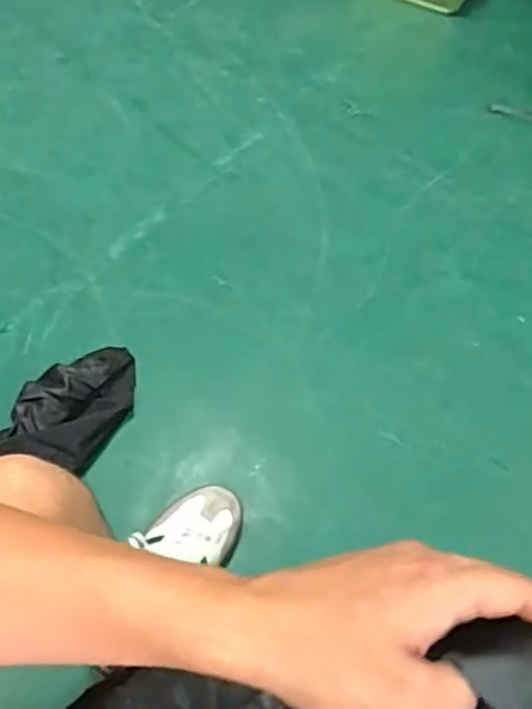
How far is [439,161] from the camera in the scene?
4.318ft

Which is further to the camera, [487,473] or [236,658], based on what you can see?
[487,473]

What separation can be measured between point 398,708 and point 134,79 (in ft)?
4.433

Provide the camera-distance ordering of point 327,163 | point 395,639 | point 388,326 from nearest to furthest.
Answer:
point 395,639, point 388,326, point 327,163

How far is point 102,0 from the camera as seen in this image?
1545 millimetres

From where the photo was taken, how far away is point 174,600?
309 millimetres

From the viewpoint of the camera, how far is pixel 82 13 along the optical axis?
153.5cm

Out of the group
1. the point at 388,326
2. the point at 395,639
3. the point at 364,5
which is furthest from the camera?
the point at 364,5

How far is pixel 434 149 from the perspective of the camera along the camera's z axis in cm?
132.4

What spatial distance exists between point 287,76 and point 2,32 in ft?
1.904

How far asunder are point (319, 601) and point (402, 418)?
29.07 inches

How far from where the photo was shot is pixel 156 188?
1.253 metres

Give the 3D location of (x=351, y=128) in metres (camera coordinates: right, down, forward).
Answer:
(0.151, -0.407, 1.364)

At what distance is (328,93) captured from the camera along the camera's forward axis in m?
1.412

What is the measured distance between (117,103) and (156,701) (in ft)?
3.707

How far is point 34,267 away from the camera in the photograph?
3.716ft

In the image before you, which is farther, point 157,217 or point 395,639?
point 157,217

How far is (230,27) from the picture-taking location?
1.515 m

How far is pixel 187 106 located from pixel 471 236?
566 mm

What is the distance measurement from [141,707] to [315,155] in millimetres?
1006

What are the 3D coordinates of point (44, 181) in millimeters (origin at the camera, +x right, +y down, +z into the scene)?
(-390, -302, 1264)

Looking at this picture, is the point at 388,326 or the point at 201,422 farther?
the point at 388,326

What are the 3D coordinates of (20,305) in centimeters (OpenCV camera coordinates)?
(-38.3, -7.6, 110.3)
